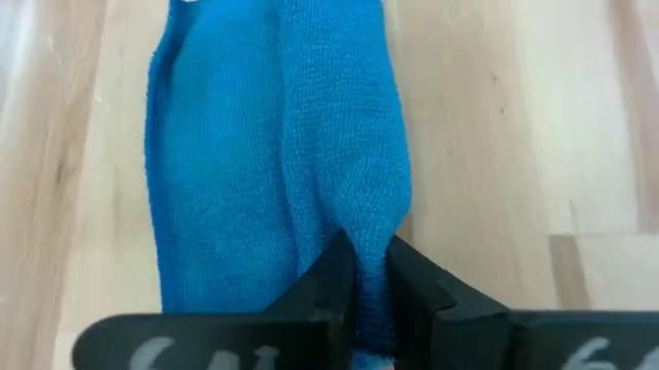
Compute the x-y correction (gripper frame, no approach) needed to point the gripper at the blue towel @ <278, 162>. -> left by 0.031 meters, up by 0.022 meters
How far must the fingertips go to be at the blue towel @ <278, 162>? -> 0.045 meters
